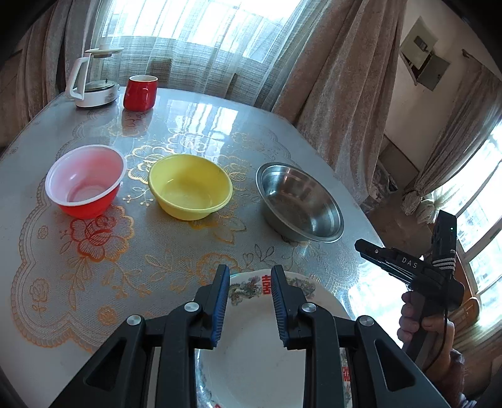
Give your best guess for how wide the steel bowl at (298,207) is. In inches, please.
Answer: around 6.5 inches
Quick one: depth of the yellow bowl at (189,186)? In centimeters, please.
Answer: around 29.2 centimeters
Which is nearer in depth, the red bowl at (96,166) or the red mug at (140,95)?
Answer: the red bowl
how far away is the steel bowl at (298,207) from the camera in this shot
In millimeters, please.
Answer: around 370 millimeters
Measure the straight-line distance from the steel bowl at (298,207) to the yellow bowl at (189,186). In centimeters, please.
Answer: around 21.0 centimeters
